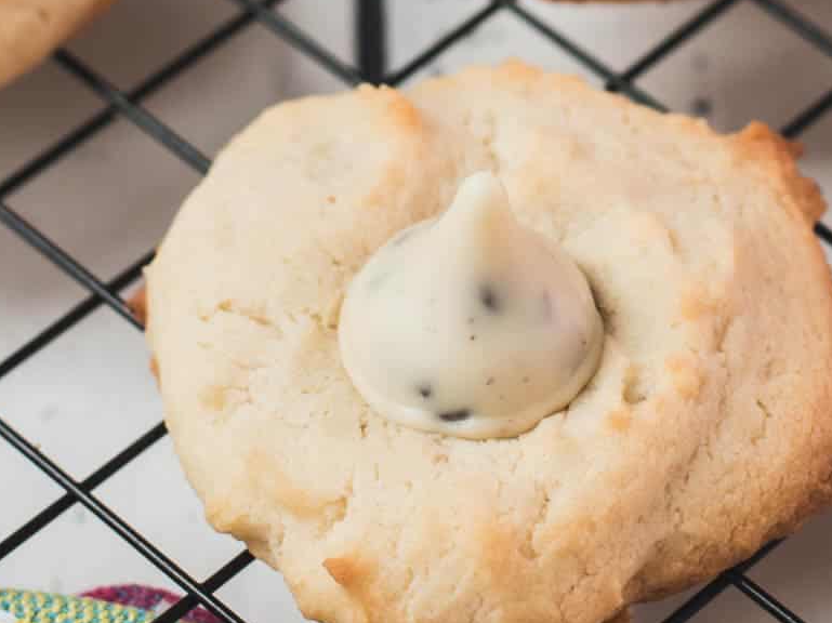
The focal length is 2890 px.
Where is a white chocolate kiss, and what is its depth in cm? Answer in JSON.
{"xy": [469, 321], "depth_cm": 23.9}
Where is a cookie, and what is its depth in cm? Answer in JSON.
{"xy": [583, 474], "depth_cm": 23.9}
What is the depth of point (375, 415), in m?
0.24
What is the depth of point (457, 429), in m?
0.24
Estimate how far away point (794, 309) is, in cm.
25.0
